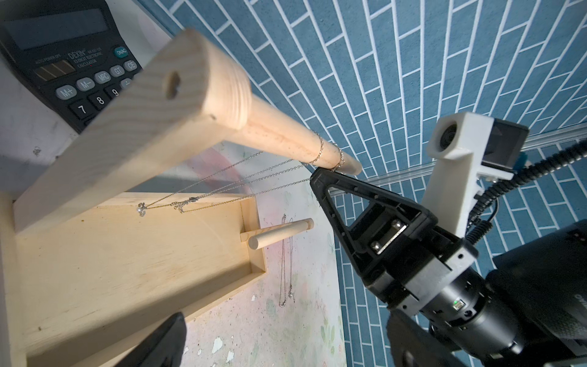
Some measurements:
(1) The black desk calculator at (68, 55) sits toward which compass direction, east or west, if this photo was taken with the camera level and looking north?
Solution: West.
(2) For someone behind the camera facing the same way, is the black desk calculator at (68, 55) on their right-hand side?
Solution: No.
